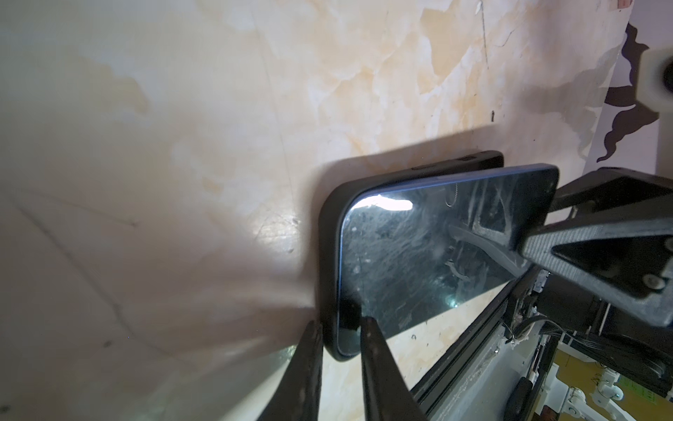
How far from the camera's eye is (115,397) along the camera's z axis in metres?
0.06

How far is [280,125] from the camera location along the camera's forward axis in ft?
0.23

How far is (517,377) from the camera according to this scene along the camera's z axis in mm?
518

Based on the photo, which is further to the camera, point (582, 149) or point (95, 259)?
point (582, 149)

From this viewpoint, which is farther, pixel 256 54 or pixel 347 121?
pixel 347 121

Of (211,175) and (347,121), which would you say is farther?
(347,121)

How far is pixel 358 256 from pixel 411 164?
2.11 inches

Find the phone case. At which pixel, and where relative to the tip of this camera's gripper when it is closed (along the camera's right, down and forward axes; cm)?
[330,225], offset (-0.3, -4.3, -1.3)

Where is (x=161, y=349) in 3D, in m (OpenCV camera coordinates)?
(-0.049, 0.038, 0.064)

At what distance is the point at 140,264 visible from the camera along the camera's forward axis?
0.06m

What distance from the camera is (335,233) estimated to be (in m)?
0.08

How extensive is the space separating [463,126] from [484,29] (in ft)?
0.16

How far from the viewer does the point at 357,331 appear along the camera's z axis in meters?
0.10

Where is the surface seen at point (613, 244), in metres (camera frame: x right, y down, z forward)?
(0.169, 0.026, 0.145)

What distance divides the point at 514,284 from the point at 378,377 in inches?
13.19

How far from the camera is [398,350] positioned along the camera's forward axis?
0.15 m

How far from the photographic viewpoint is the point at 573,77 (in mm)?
262

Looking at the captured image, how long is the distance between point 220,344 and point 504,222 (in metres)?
0.14
